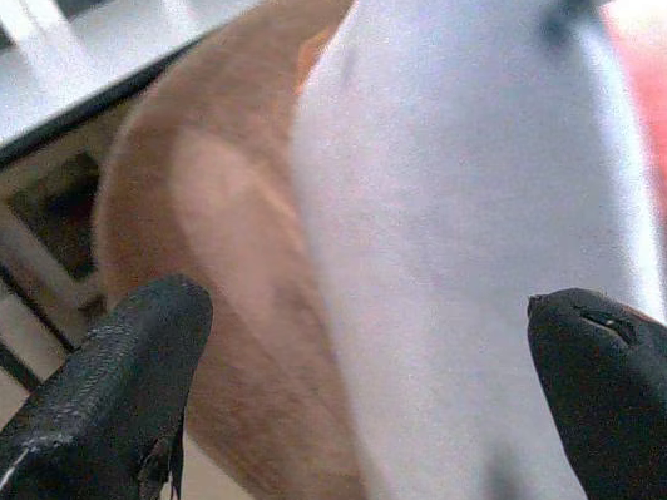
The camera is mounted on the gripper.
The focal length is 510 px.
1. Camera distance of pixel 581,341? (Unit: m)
0.083 m
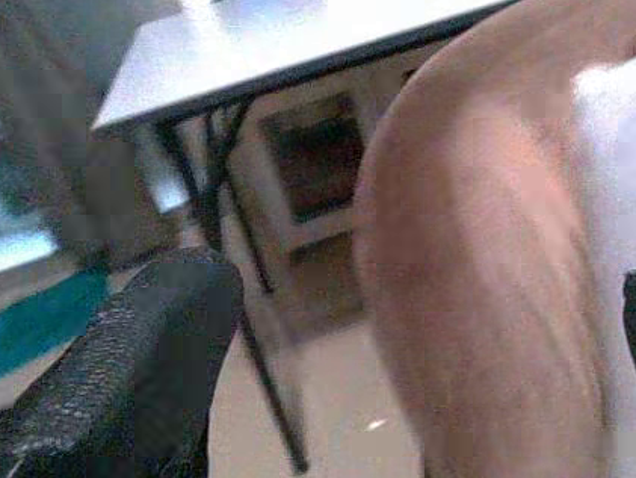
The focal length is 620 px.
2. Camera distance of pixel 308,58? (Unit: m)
0.733 m
